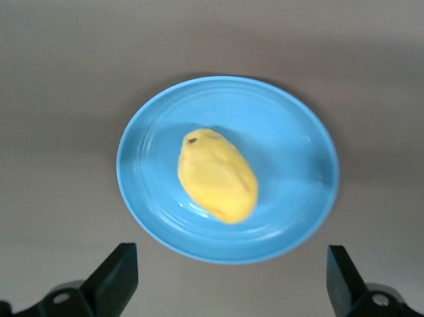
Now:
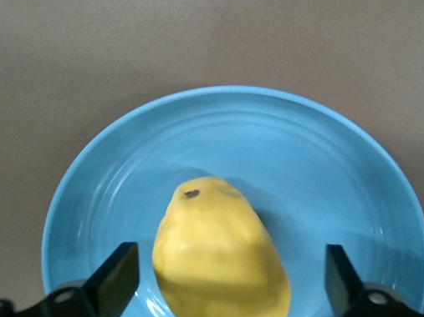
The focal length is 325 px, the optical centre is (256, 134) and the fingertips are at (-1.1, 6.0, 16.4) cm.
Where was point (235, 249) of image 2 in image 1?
[220, 164]
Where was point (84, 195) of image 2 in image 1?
[132, 149]
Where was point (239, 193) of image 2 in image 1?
[219, 135]
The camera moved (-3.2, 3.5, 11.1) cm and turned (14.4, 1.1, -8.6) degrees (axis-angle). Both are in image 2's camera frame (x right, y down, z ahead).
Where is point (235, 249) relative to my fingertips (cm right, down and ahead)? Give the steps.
In image 1: (220, 164)
Lens distortion: small
Corrected for the turn = (220, 164) rotated by (-14.4, -1.1, 8.6) degrees = (201, 243)
Shift in x = 201 - 235 = -34 px
Pixels from centre = 201 - 256 = -55 px
Depth = (focal length × move right - pixels from centre × move ahead) / shift = (325 × (-3.2) - (-55) × 11.1) / (-34) = (-1040 - (-610.5)) / (-34) = -429.5 / (-34) = 12.6 cm
Right of the camera = (x - centre x) × depth / focal length = (235 - 256) × 12.6 / 325 = -0.8 cm
Down from the camera = (y - centre y) × depth / focal length = (249 - 134) × 12.6 / 325 = 4.5 cm
From the fingertips = (right, down, depth) - fingertips = (-0.8, 4.5, 12.6) - (-1.1, 6.0, 16.4) = (0.3, -1.5, -3.8) cm
Between the fingers? no
